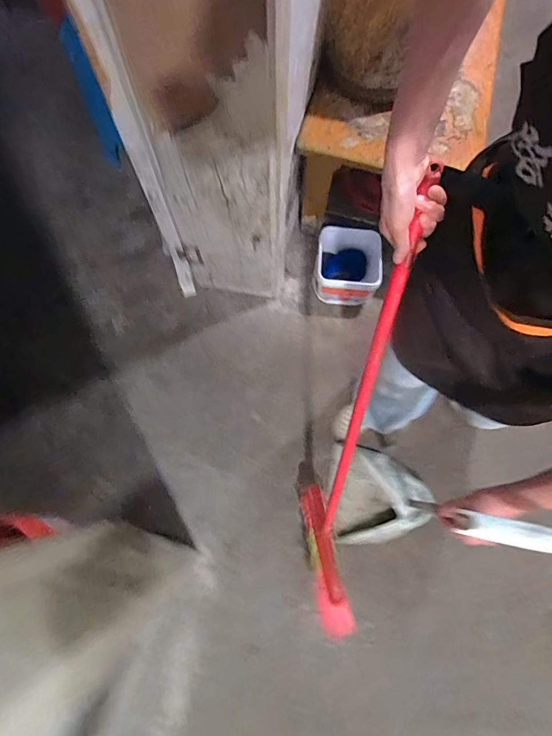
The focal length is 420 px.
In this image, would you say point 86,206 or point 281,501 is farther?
point 86,206

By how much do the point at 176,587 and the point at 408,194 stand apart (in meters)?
1.08

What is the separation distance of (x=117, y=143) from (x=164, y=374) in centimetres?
75.7

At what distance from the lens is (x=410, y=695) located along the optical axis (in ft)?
3.84

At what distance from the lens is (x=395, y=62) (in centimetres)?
90.0

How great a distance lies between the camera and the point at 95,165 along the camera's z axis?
172.9cm

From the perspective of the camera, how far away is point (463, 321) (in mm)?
568

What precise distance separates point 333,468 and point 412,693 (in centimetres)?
61.9

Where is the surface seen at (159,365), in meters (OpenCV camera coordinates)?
(-0.363, -0.019, 1.352)

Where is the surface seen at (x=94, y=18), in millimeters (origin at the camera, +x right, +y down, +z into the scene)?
(-273, -533, 610)

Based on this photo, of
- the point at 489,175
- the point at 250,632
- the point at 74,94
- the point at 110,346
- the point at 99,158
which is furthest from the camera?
the point at 74,94

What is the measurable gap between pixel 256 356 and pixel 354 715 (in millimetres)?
1011

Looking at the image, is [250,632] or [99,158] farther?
[99,158]

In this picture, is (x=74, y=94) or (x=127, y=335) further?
(x=74, y=94)

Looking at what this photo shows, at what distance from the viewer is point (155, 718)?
110.1 centimetres

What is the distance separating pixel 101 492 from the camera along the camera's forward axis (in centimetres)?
120.9

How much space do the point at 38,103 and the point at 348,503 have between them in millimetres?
2192

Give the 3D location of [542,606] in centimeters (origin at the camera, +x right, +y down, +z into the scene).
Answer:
(75.6, 66.5, 117.1)

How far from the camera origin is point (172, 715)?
111.2 cm

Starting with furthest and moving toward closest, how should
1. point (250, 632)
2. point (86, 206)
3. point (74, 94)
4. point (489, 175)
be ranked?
1. point (74, 94)
2. point (86, 206)
3. point (250, 632)
4. point (489, 175)

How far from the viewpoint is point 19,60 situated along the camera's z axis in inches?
66.98

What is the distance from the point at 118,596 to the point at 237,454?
23.63 inches

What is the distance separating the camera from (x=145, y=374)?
133.9 cm
